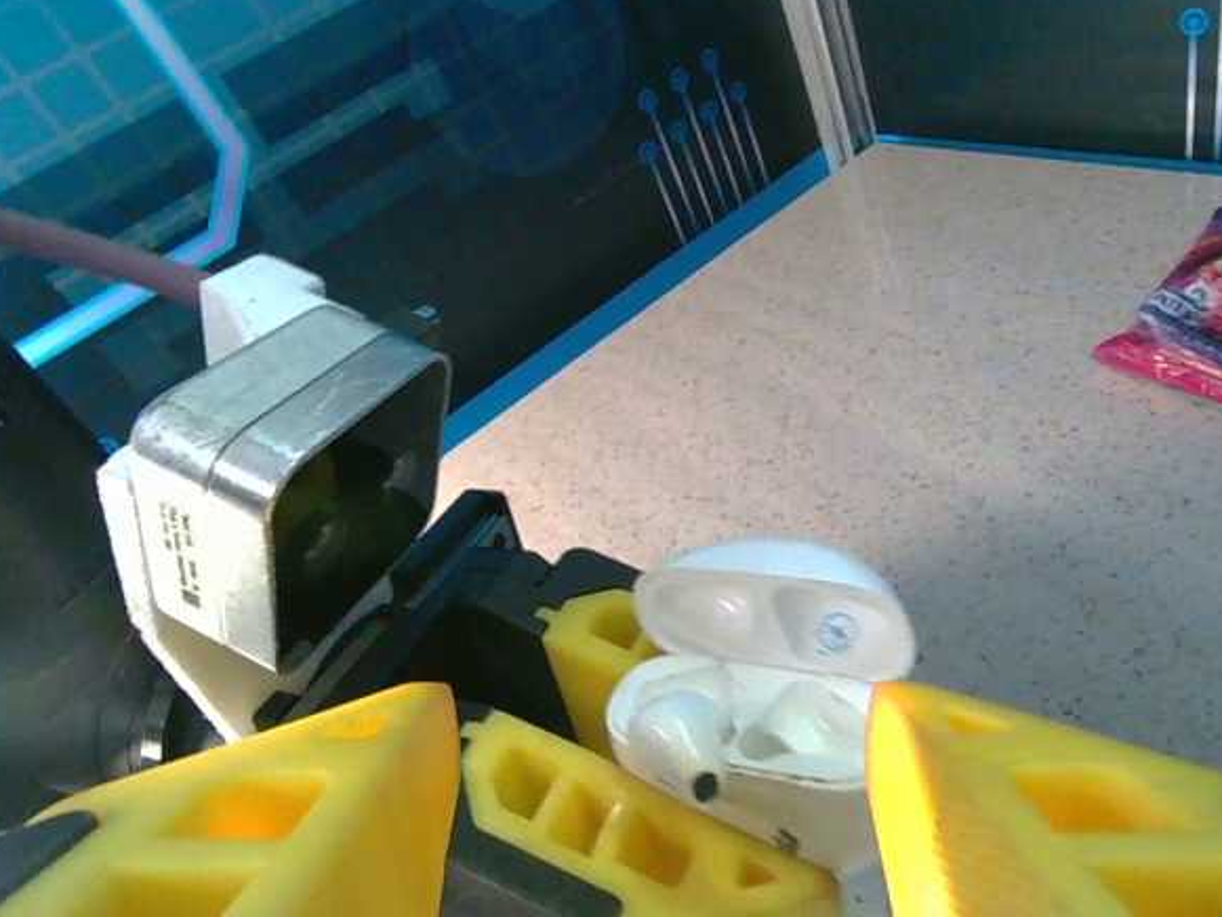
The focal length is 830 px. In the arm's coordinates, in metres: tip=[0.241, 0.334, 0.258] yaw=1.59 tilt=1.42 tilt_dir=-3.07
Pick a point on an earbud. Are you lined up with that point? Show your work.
Earbud: pixel (680, 732)
Spot straight below the gripper: (777, 909)
Gap right in the image: about -0.008 m
Gap up in the image: about 0.019 m
Image right, in the arm's axes = (cos(yaw), sin(yaw)) = (cos(1.59), sin(1.59)) = (-0.019, 1.000)
Image up, in the arm's axes = (-sin(yaw), cos(yaw)) = (-1.000, -0.019)
Move = gap right * image right + gap up * image up = -0.008 * (-0.019, 1.000) + 0.019 * (-1.000, -0.019) = (-0.019, -0.008) m
Target = tip + move = (0.241, 0.334) + (-0.019, -0.008) = (0.222, 0.326) m
Length of the move = sqrt((-0.019)^2 + (-0.008)^2) = 0.021 m
Lined up (within 0.02 m)? 0.021 >= 0.02, so no
